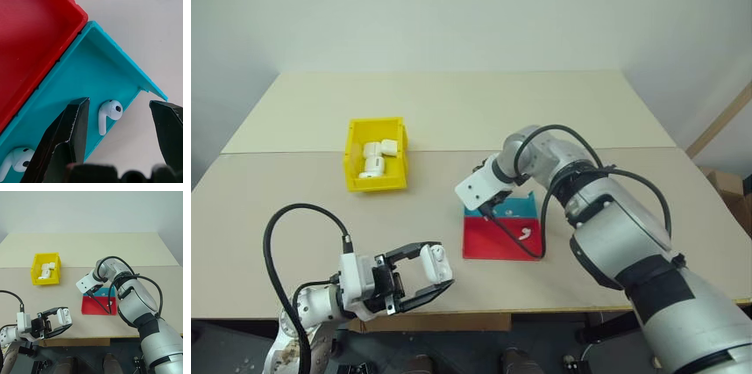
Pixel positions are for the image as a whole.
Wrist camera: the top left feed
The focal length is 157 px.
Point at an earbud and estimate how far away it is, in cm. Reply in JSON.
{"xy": [109, 114], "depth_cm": 11.5}
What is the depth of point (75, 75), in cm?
10.1
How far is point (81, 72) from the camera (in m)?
0.102
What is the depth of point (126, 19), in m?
0.108
